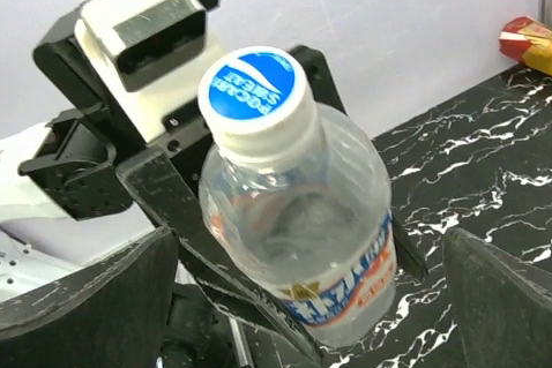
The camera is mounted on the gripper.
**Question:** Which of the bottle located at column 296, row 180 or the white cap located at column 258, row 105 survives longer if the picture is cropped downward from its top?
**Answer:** the bottle

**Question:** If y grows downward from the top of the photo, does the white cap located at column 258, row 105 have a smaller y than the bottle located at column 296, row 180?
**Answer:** yes

